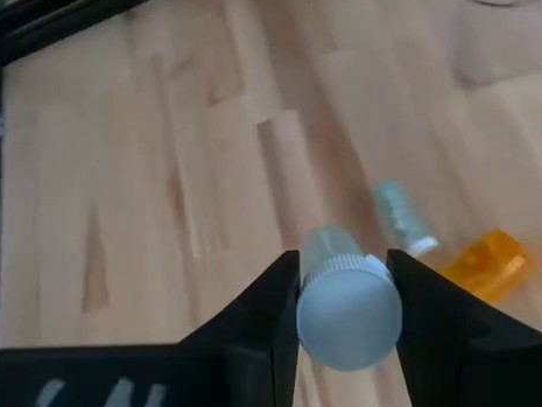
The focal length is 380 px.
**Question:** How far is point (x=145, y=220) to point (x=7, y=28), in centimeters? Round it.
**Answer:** The distance is about 35 centimeters.

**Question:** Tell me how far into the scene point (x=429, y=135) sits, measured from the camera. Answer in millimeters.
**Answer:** Roughly 315 millimeters from the viewpoint.

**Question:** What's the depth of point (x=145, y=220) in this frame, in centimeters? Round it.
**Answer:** It's about 39 centimeters away.

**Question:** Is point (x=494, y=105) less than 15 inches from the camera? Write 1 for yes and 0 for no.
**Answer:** 1

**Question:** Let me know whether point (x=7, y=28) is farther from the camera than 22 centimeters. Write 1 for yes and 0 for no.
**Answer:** 1

